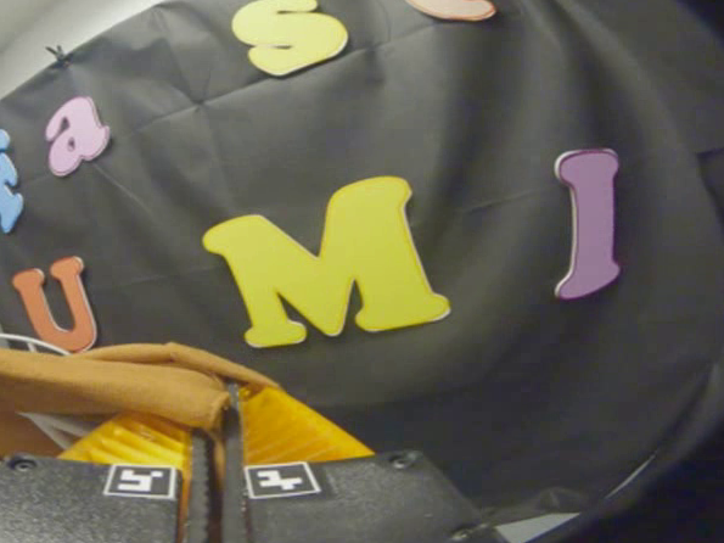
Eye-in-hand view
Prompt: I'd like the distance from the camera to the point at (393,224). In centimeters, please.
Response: 58.5 centimeters.

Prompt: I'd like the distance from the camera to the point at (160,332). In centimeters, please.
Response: 68.0 centimeters.

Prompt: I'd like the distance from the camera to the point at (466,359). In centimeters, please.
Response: 62.9 centimeters.

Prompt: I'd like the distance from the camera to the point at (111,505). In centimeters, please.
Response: 4.5 centimeters.

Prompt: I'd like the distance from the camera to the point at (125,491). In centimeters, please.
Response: 5.2 centimeters.

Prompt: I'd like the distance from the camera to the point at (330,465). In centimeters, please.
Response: 7.7 centimeters.

